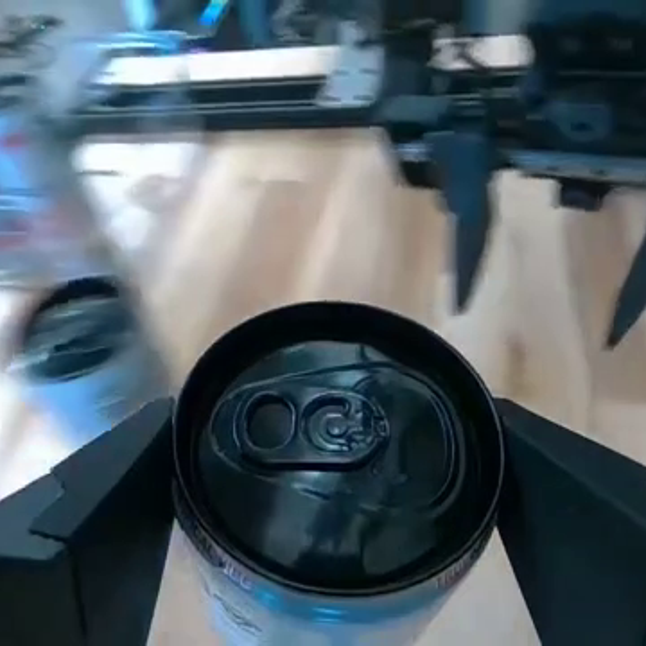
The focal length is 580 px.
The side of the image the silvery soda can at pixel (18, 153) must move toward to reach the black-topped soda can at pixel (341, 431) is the right.
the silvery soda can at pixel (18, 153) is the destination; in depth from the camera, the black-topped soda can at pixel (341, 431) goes farther
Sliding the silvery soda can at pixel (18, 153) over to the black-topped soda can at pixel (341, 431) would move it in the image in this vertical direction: down.
